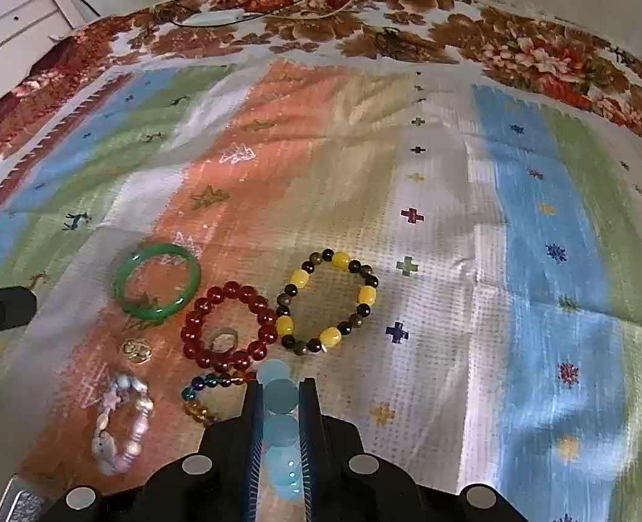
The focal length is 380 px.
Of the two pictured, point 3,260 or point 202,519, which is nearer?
point 202,519

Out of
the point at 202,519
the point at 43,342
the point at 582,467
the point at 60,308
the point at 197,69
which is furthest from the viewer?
the point at 197,69

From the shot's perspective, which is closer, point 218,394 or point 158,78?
point 218,394

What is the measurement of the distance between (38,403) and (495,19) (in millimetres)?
971

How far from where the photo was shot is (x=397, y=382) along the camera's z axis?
22.8 centimetres

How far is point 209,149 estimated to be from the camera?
1.320ft

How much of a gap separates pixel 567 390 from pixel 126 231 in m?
0.400

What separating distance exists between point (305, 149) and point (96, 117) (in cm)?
37.8

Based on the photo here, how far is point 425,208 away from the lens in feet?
1.064

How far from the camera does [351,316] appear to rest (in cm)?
25.4

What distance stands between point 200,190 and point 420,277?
0.740 ft

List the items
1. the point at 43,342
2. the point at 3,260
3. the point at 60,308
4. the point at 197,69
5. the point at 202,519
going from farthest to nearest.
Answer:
the point at 197,69 → the point at 3,260 → the point at 60,308 → the point at 43,342 → the point at 202,519

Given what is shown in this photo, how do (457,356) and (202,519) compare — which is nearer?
(202,519)

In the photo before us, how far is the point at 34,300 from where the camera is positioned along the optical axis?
5.57 inches

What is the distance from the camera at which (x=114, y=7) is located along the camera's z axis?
2.775 ft

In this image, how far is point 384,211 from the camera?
12.72 inches

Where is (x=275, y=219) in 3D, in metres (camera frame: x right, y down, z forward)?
(-0.039, -0.036, 0.324)

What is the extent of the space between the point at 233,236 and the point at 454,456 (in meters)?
0.240

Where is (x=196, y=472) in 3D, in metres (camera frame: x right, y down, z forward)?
(-0.026, 0.045, 0.068)

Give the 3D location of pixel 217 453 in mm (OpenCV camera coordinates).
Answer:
(-24, 46, 79)

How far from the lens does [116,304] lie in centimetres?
27.3

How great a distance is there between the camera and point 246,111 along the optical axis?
45.5 centimetres

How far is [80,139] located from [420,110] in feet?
1.574
